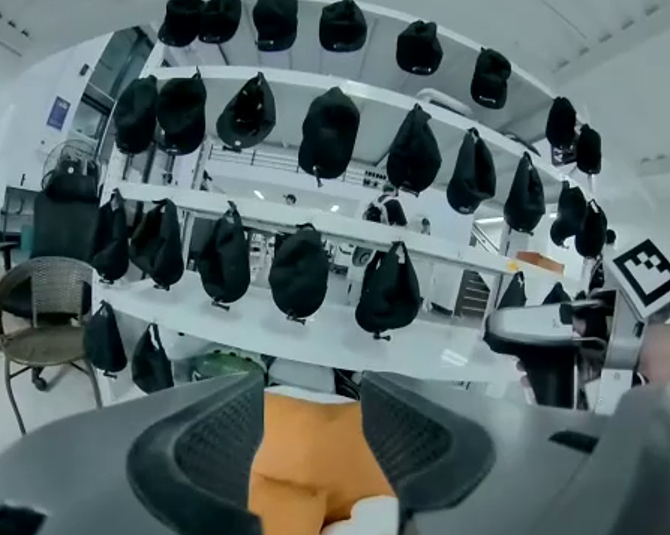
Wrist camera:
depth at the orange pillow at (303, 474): 45.0cm
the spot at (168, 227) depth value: 51.1cm
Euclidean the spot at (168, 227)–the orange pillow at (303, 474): 73.5cm
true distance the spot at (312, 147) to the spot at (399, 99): 32.9cm
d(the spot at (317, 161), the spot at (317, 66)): 84.4cm
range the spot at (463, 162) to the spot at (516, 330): 60.5cm
